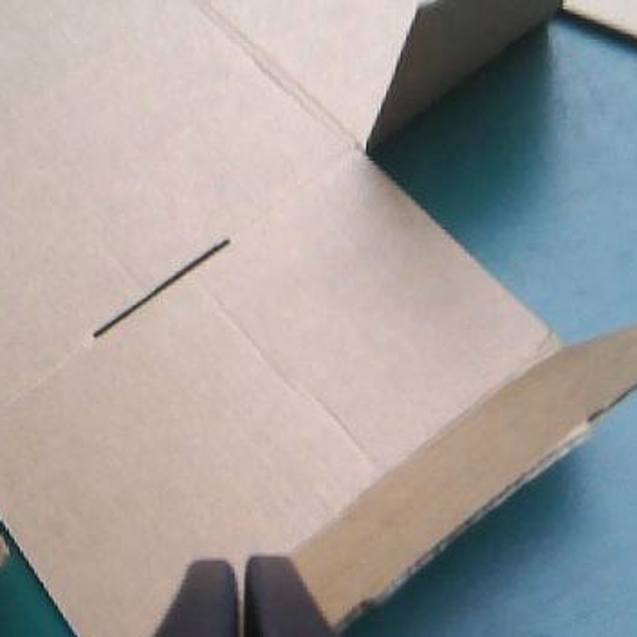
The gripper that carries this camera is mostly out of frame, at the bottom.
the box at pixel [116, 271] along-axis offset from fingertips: 20.8 cm
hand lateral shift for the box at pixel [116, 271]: 4.1 cm left
